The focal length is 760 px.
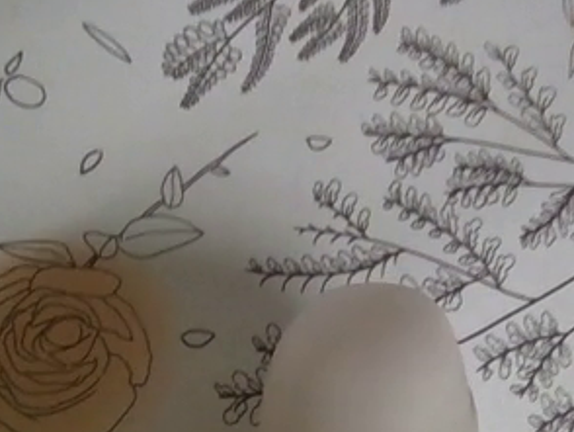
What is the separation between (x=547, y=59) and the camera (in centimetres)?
14.7

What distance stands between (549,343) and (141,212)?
73 millimetres

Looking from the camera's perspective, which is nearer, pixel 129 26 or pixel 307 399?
pixel 307 399

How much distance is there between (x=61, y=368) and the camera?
0.105 m

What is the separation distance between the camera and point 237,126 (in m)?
0.123

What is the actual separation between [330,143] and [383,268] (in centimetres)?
2.2

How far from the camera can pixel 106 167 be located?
0.115m

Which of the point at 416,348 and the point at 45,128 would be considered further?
the point at 45,128

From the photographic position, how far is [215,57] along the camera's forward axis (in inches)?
4.91

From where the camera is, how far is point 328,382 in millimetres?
68

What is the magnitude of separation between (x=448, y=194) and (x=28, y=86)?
6.9 cm

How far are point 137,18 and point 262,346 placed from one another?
5.5 centimetres

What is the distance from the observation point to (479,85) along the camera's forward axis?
0.458ft

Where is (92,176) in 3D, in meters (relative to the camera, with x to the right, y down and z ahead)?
(-0.028, -0.006, 0.114)

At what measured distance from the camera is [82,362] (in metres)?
0.106

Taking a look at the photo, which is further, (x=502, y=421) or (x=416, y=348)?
(x=502, y=421)

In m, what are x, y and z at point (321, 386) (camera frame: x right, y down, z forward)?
(0.003, 0.015, 0.069)

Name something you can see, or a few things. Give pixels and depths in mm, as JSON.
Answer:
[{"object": "charging case", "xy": [368, 409], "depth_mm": 66}]
